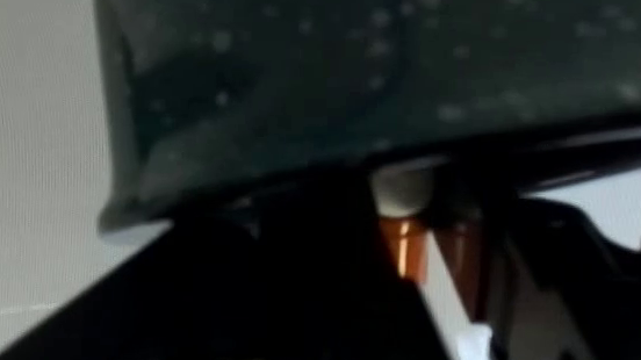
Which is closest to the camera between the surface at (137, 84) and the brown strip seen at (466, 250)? The surface at (137, 84).
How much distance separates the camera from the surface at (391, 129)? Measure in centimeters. Roughly 9.2 cm.
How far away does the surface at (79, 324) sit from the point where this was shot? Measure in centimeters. Roughly 10.2 cm.
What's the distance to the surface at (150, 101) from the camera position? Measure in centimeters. Roughly 11.0 cm.
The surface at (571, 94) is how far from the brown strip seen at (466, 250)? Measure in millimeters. Roughly 57 mm.
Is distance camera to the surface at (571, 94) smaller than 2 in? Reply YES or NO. NO.
